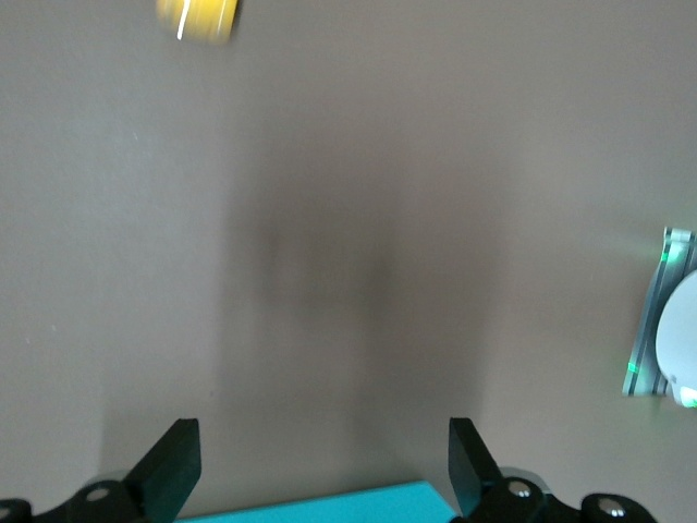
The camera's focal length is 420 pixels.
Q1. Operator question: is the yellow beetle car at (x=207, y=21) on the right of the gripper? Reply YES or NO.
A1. NO.

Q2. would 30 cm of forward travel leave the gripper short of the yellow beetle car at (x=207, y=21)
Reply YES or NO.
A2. NO.

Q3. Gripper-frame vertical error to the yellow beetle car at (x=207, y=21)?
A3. Up by 21.9 cm.

